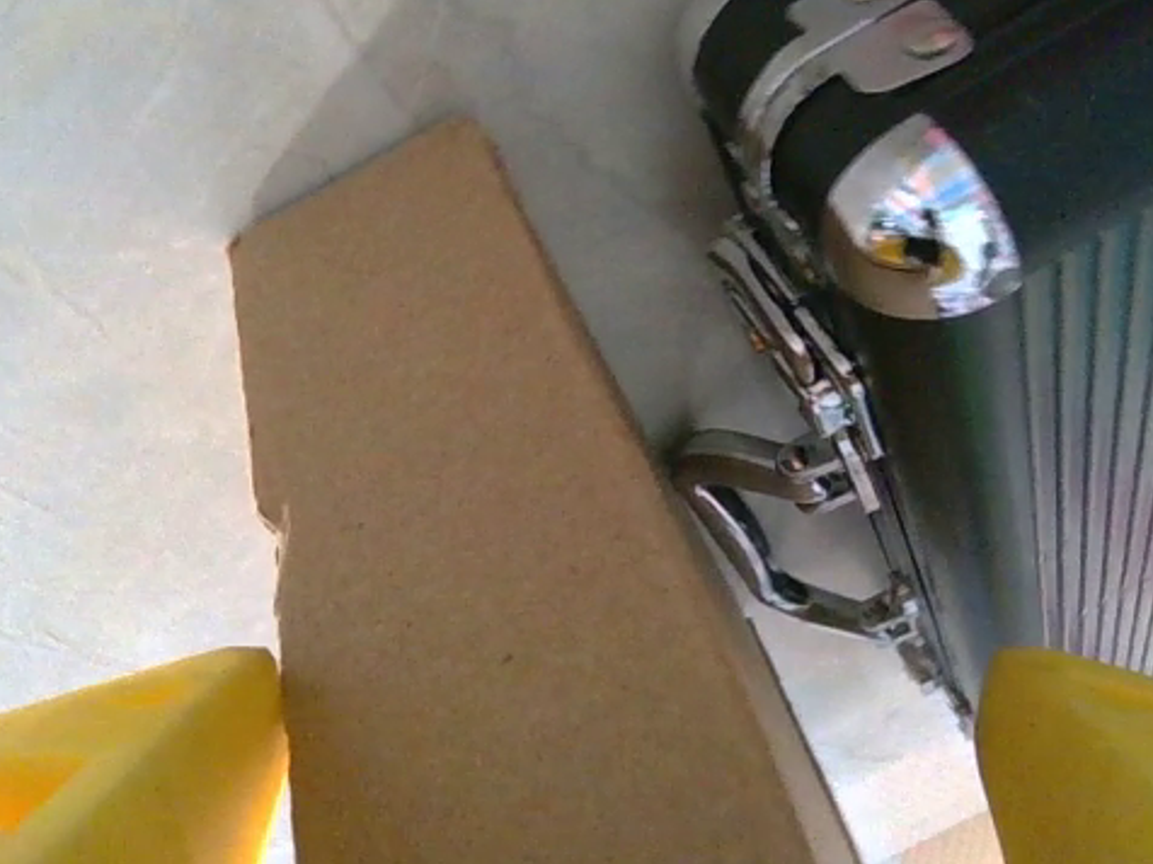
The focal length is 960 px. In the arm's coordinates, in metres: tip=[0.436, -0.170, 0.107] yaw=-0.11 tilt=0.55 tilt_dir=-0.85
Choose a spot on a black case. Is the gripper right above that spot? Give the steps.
Black case: at (1151, 216)
Where the gripper would land: (399, 208)
Error right in the picture: about 0.069 m
Error up in the picture: about 0.026 m
Picture right, in the arm's axes = (cos(yaw), sin(yaw)) = (cos(-0.11), sin(-0.11)) = (0.994, -0.110)
Picture up, in the arm's axes = (-sin(yaw), cos(yaw)) = (0.110, 0.994)
Move = error right * picture right + error up * picture up = 0.069 * (0.994, -0.110) + 0.026 * (0.110, 0.994) = (0.071, 0.018) m
Target = tip + move = (0.436, -0.170) + (0.071, 0.018) = (0.507, -0.152) m
Length of the move = sqrt(0.071^2 + 0.018^2) = 0.073 m
Lined up (within 0.02 m)? 0.073 >= 0.02, so no
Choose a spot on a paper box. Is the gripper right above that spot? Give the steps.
Paper box: at (500, 591)
Where the gripper would land: (399, 208)
Error right in the picture: about -0.008 m, after correcting for the viewing angle (in raw pixels, the point is right of the landing spot)
Error up in the picture: about 0.008 m, after correcting for the viewing angle (in raw pixels, the point is below the landing spot)
Picture right, in the arm's axes = (cos(yaw), sin(yaw)) = (cos(-0.11), sin(-0.11)) = (0.994, -0.110)
Picture up, in the arm's axes = (-sin(yaw), cos(yaw)) = (0.110, 0.994)
Move = error right * picture right + error up * picture up = -0.008 * (0.994, -0.110) + 0.008 * (0.110, 0.994) = (-0.007, 0.009) m
Target = tip + move = (0.436, -0.170) + (-0.007, 0.009) = (0.429, -0.161) m
Length of the move = sqrt((-0.007)^2 + 0.009^2) = 0.011 m
Lined up (within 0.02 m)? 0.011 < 0.02, so yes
